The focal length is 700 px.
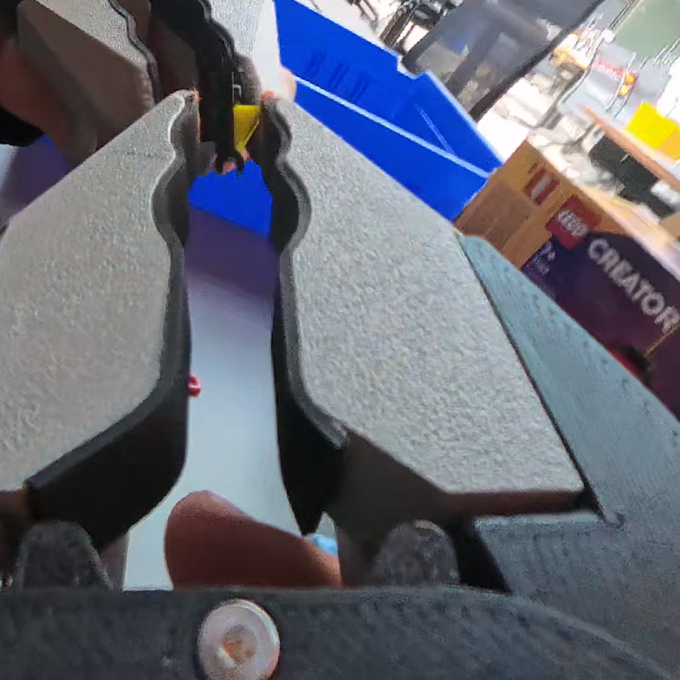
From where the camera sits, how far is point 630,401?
8.2 centimetres

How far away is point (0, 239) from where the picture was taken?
8.8 cm

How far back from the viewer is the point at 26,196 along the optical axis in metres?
0.318

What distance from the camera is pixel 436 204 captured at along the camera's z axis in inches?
16.87

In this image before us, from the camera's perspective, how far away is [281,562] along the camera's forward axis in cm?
14.5

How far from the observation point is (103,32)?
14.6cm

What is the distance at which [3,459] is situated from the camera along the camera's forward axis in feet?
0.220

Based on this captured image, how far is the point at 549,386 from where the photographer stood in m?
0.082

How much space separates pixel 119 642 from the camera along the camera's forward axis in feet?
0.181
